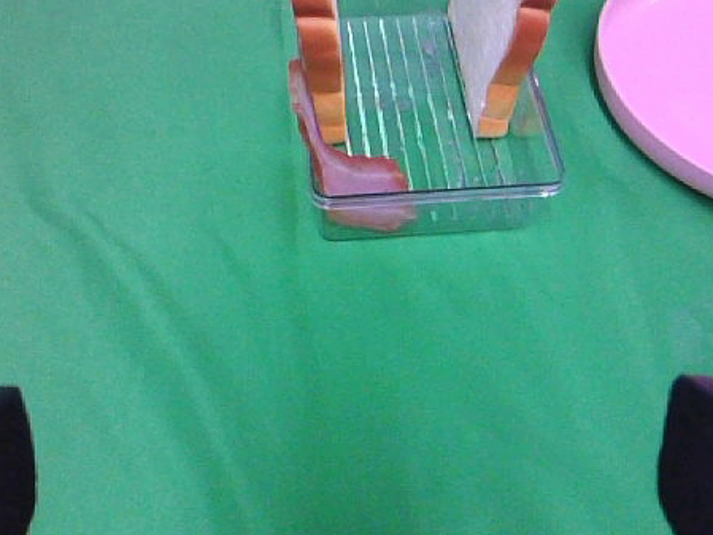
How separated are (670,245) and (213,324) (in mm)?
256

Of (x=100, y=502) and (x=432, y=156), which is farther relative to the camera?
(x=432, y=156)

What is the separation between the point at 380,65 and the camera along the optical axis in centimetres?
49.7

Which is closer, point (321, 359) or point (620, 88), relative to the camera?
point (321, 359)

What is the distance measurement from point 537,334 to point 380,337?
3.24 inches

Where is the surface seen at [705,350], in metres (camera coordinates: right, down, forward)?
(0.181, 0.043, 0.415)

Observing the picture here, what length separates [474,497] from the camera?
0.371 m

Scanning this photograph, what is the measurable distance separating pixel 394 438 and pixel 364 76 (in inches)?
9.10

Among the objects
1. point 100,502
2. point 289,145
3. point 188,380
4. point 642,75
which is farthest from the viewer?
point 642,75

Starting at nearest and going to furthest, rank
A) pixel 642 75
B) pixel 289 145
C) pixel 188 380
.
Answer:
pixel 188 380 → pixel 289 145 → pixel 642 75

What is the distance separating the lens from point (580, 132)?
48.0 centimetres

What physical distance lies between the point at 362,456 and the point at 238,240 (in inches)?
5.28

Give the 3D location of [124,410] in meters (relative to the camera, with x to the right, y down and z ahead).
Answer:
(-0.111, 0.068, 0.378)

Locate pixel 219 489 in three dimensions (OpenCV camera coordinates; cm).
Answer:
(-6.3, 10.1, 36.4)

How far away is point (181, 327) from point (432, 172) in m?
0.169

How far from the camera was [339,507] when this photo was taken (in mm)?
364

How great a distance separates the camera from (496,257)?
43.3 cm

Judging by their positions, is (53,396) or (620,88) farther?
(620,88)

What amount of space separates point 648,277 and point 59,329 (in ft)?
1.025

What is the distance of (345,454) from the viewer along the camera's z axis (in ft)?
1.233

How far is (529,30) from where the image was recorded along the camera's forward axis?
0.396 meters

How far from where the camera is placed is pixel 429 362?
40.1 cm

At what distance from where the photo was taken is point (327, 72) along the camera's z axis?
0.409 m
